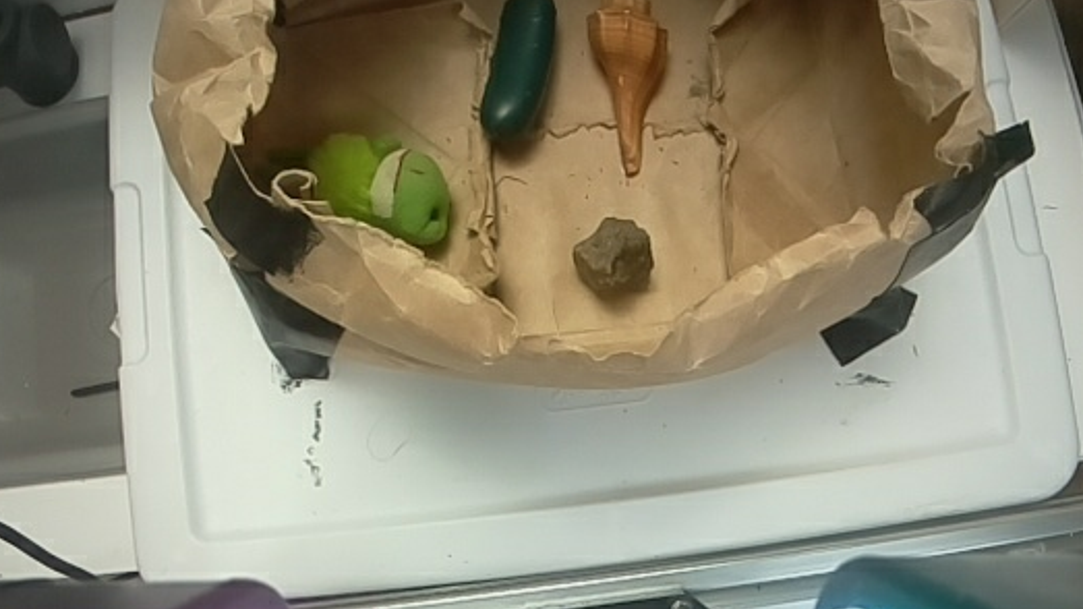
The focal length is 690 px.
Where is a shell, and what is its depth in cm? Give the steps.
Pixel: (626, 52)
Edge pixels: (605, 79), (665, 62)
Span in the image = sqrt((665 - 605)^2 + (79 - 62)^2) = 62 px
Physical span: about 2.7 cm
Distance from the camera = focal length * physical span / span in the image = 690 * 2.7 / 62 = 30.0 cm
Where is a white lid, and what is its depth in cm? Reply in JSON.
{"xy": [589, 458], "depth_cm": 29.2}
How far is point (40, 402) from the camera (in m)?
0.322
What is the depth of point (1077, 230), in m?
0.296
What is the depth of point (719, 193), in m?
0.300
